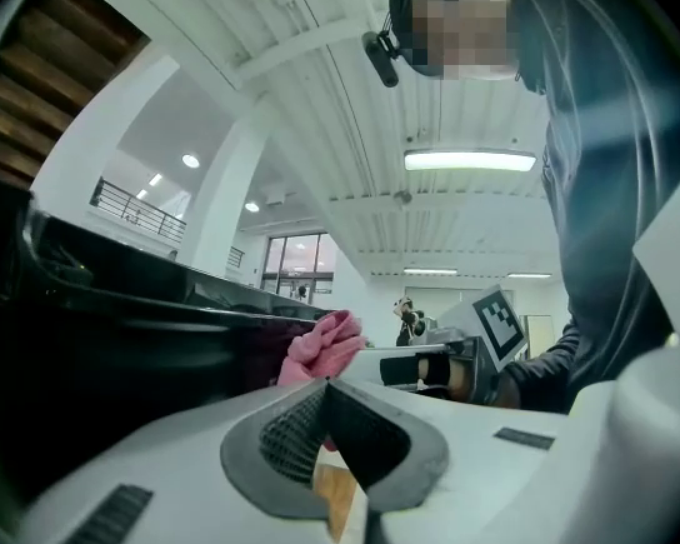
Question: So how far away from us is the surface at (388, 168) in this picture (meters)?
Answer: 2.001 m

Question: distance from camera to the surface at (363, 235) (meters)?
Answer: 3.624 m

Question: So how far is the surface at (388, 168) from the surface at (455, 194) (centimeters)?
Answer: 95.6 cm

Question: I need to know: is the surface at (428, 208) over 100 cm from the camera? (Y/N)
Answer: Y

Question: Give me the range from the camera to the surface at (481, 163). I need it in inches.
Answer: 50.6 in

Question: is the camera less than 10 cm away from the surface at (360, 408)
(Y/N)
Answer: Y

